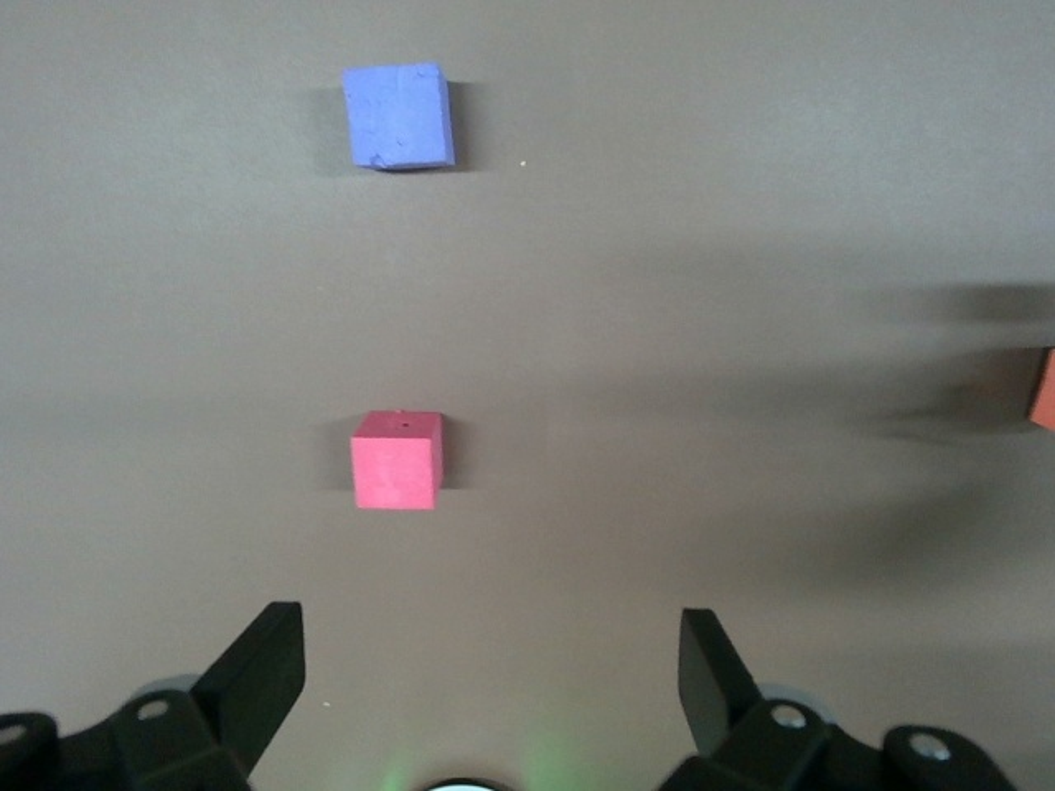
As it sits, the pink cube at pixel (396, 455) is 5.8 centimetres tall.
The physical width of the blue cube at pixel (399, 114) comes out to 6.4 centimetres.
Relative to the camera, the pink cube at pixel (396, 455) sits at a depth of 48.0 centimetres.
